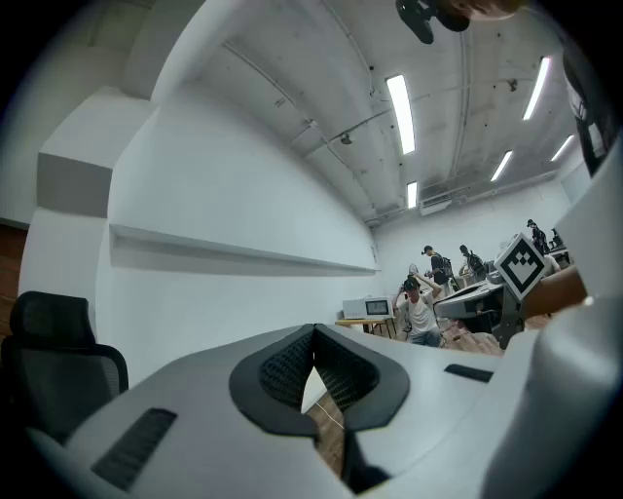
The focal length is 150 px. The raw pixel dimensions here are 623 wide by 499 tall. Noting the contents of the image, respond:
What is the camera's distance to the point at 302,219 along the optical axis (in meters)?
1.540

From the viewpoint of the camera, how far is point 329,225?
6.911 ft

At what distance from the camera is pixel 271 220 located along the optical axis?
3.752ft

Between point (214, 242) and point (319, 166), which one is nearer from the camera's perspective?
point (214, 242)

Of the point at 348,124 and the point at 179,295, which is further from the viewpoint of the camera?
the point at 348,124

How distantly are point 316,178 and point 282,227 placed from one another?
147.4cm

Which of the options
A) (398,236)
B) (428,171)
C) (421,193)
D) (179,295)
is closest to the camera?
(179,295)

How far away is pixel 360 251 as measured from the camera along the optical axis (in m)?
3.165

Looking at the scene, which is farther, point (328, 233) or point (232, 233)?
point (328, 233)

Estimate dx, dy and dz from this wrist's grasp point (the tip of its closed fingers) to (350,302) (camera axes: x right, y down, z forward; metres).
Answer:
(0.493, 0.615, 1.660)

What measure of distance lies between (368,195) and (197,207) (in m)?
3.858

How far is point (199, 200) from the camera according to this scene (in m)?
0.688

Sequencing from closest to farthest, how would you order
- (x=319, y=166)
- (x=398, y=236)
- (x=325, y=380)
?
(x=325, y=380), (x=319, y=166), (x=398, y=236)

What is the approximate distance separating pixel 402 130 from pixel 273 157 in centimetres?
176.8

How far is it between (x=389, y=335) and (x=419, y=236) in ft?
12.171

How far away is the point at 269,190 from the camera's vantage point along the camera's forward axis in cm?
121.7

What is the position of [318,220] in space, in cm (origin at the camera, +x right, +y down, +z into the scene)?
(9.4, -37.5, 185.1)

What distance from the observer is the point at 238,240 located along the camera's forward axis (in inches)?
33.70

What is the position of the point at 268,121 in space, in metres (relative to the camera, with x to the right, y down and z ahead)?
(-0.543, -1.617, 1.454)

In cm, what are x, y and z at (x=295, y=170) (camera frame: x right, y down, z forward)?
(-20.6, -103.0, 174.7)

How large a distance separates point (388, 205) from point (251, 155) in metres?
4.314

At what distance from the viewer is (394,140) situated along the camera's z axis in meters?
2.150

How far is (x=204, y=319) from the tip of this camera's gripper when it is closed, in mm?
910

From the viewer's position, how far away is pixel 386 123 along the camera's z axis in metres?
1.820

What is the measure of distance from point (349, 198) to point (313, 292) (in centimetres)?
267.2

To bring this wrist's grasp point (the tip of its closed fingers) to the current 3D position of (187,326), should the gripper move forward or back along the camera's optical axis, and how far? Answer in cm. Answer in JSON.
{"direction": "forward", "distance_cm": 48.2}

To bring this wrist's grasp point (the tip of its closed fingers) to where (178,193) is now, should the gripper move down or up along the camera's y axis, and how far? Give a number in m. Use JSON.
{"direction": "up", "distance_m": 0.354}
